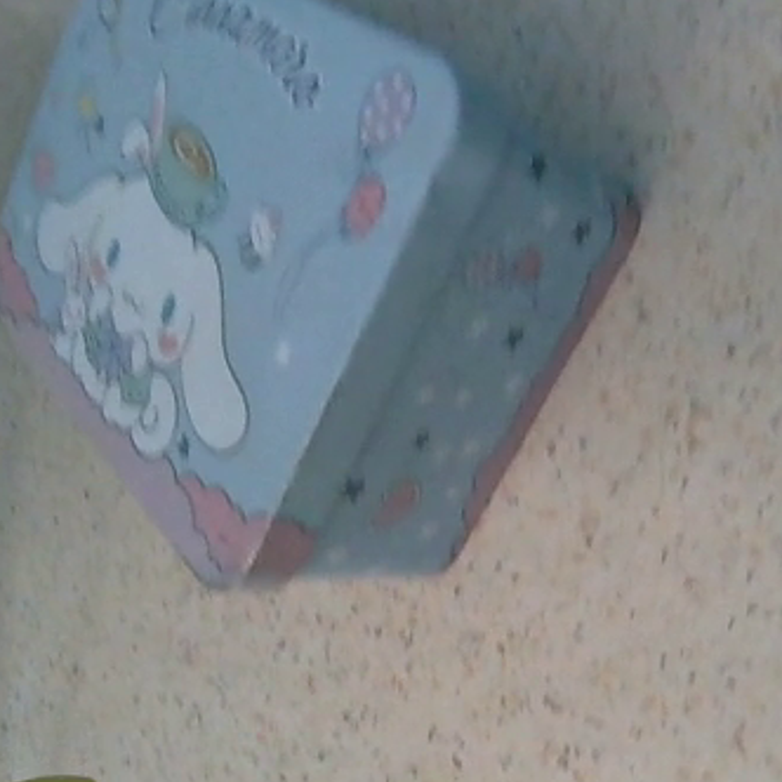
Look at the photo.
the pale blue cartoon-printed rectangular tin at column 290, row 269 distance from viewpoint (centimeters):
20.4
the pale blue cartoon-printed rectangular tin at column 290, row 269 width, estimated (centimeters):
12.7
